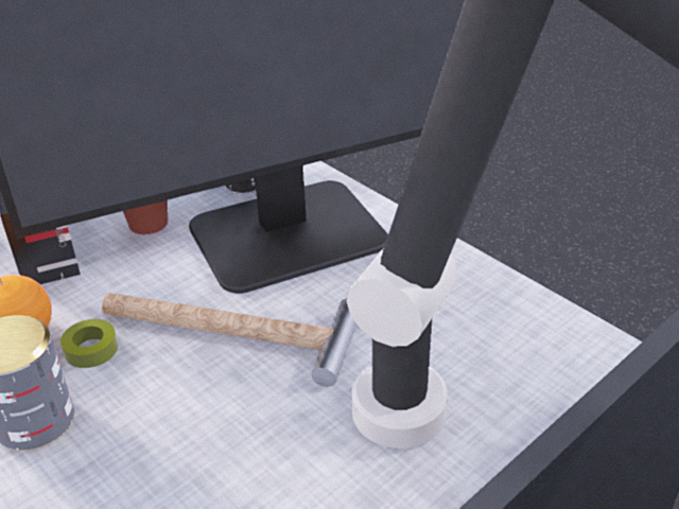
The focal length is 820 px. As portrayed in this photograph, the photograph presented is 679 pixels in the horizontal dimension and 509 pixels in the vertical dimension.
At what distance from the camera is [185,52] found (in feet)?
2.79

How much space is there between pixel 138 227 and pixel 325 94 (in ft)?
0.97

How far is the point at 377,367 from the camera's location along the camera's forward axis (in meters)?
0.75

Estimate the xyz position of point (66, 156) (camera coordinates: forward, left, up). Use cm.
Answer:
(86.0, 28.0, 10.1)

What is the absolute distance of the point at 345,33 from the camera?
3.009 feet

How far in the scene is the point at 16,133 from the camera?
0.82 m

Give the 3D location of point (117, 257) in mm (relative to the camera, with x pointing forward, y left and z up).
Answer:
(1021, 271, -3)

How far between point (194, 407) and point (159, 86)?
33.0cm

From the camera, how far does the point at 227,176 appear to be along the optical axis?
0.96m

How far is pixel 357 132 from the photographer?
1.00 meters

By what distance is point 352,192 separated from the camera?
1125mm

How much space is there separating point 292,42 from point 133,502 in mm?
493

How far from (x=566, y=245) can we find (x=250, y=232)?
1.71m

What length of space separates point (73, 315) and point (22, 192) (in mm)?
154

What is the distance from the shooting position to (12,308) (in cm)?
85.2

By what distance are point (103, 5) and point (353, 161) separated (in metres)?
2.19

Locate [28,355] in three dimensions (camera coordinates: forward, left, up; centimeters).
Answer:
(72.9, 27.0, -8.8)

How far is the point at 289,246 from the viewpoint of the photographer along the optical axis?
39.92 inches
